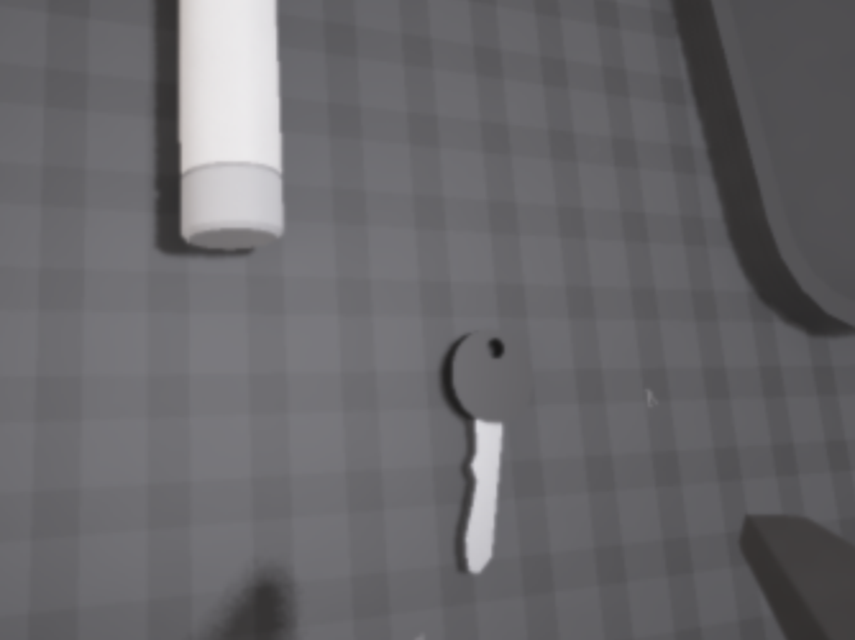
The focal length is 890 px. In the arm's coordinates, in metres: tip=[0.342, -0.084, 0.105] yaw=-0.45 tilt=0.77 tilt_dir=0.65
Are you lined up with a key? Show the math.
Key: pixel (485, 410)
Going straight down, the gripper lands at: (185, 502)
Offset right in the picture ≈ 0.056 m
Offset up in the picture ≈ 0.017 m
Picture right, in the arm's axes = (cos(yaw), sin(yaw)) = (cos(-0.45), sin(-0.45)) = (0.900, -0.435)
Picture up, in the arm's axes = (-sin(yaw), cos(yaw)) = (0.435, 0.900)
Move = offset right × picture right + offset up × picture up = 0.056 × (0.900, -0.435) + 0.017 × (0.435, 0.900) = (0.058, -0.009) m
Goal = tip + move = (0.342, -0.084) + (0.058, -0.009) = (0.400, -0.093) m
Distance to move = √(0.058² + (-0.009)²) = 0.059 m
Lined up (within 0.02 m)? 0.059 ≥ 0.02, so no
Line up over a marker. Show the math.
Marker: pixel (226, 14)
Going straight down, the gripper lands at: (185, 502)
Offset right in the picture ≈ -0.002 m
Offset up in the picture ≈ 0.080 m
Picture right, in the arm's axes = (cos(yaw), sin(yaw)) = (cos(-0.45), sin(-0.45)) = (0.900, -0.435)
Picture up, in the arm's axes = (-sin(yaw), cos(yaw)) = (0.435, 0.900)
Move = offset right × picture right + offset up × picture up = -0.002 × (0.900, -0.435) + 0.080 × (0.435, 0.900) = (0.033, 0.073) m
Goal = tip + move = (0.342, -0.084) + (0.033, 0.073) = (0.375, -0.011) m
Distance to move = √(0.033² + 0.073²) = 0.080 m
Lined up before moving (within 0.02 m)? 0.080 ≥ 0.02, so no
